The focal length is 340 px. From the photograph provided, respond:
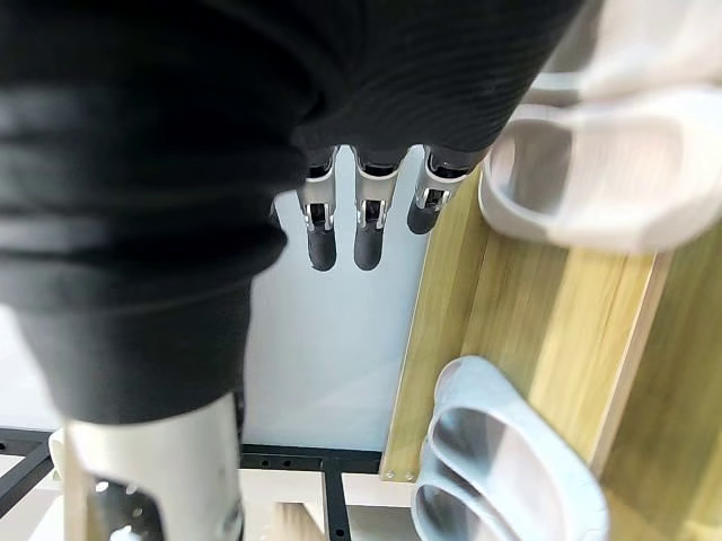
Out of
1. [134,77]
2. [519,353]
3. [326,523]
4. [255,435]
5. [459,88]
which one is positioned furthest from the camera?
[255,435]

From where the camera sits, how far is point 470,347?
1.329ft

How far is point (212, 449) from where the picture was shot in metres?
0.061

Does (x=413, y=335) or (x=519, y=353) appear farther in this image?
(x=413, y=335)

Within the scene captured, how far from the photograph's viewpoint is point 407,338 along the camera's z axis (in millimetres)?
474

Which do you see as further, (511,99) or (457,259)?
(457,259)

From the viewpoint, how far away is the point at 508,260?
0.346 metres

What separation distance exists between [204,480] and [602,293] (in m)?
0.262

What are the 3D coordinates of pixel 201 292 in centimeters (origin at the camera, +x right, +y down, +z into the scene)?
(-2.2, 0.1, 5.0)

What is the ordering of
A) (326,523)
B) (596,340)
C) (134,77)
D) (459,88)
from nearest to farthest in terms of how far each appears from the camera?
(134,77) < (459,88) < (596,340) < (326,523)

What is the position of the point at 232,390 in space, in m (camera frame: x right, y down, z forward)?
(-0.021, 0.019, 0.061)

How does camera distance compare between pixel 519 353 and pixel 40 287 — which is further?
pixel 519 353

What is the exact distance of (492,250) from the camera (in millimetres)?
379

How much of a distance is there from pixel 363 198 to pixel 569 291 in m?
0.201

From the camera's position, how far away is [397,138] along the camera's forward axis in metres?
0.070

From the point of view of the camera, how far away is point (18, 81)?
0.105 feet

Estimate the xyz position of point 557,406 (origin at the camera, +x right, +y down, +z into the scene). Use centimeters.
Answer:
(16.0, 9.6, 26.4)

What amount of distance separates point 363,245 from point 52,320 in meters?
0.136

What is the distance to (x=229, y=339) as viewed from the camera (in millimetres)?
57

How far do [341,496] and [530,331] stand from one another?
31.1 centimetres

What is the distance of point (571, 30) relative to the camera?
0.248 meters

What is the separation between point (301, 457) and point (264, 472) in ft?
0.178

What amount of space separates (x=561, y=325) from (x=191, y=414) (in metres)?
0.281
